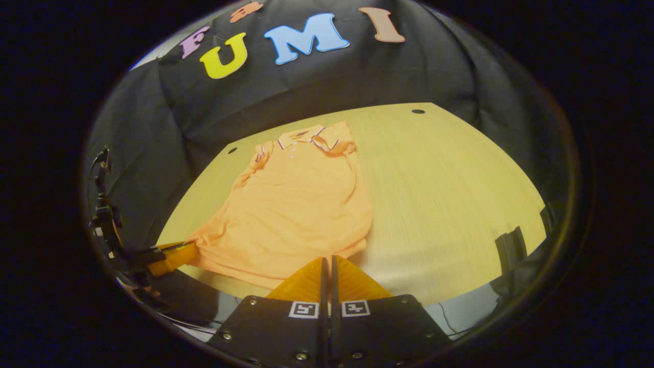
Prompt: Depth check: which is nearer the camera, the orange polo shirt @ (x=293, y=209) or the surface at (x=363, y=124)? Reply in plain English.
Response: I'd say the orange polo shirt @ (x=293, y=209).

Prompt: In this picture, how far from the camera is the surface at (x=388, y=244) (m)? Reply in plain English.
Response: Somewhere near 0.202 metres.

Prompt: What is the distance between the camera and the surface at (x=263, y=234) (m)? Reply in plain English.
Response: It's roughly 0.247 metres from the lens.

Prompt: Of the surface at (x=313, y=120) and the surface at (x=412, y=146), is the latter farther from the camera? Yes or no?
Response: No.

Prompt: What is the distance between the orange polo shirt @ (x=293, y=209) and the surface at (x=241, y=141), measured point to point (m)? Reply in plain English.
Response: roughly 0.647 metres

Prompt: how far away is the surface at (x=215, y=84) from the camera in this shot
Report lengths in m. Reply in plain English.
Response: About 0.523 metres.

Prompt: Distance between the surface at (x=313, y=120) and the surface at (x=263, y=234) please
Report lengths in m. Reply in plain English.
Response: Just about 0.585 metres.

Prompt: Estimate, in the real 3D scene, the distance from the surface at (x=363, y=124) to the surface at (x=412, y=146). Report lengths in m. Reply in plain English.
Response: Estimated: 0.214 metres.

